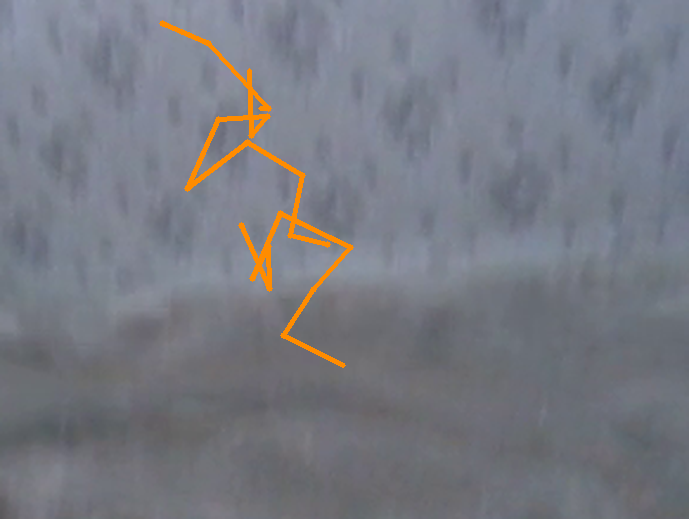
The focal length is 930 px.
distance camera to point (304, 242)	25.3 inches
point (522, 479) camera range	19.2 inches
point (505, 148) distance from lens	22.9 inches
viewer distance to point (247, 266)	25.5 inches
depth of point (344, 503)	19.4 inches
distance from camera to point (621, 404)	20.3 inches
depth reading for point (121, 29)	21.4 inches
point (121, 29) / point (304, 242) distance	7.5 inches
